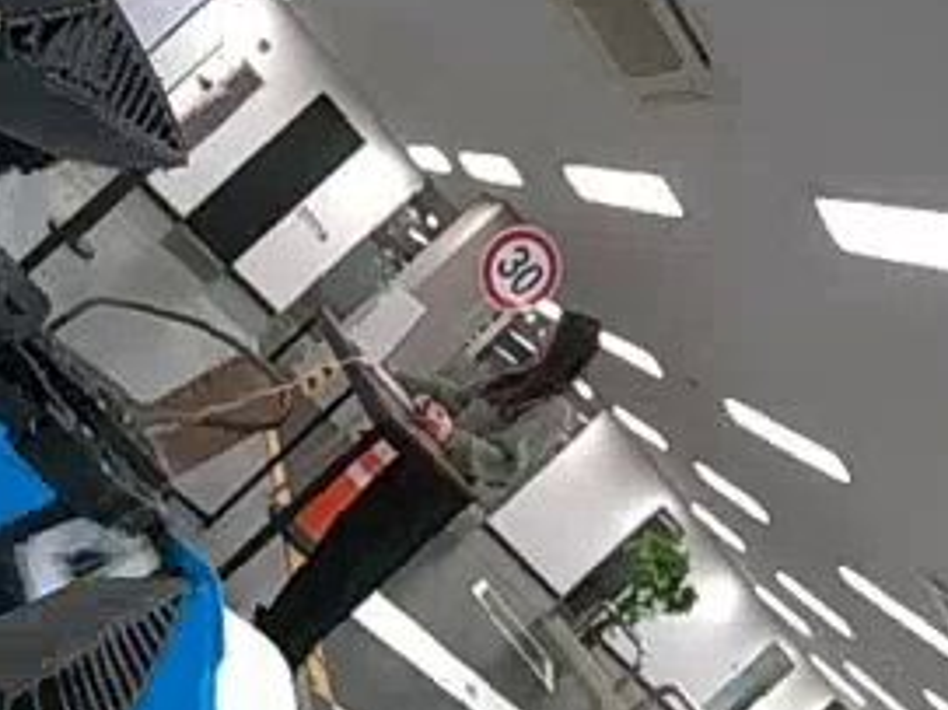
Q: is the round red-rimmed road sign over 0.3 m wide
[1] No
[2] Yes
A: [2]
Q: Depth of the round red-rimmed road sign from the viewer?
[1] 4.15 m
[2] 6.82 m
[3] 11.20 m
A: [1]
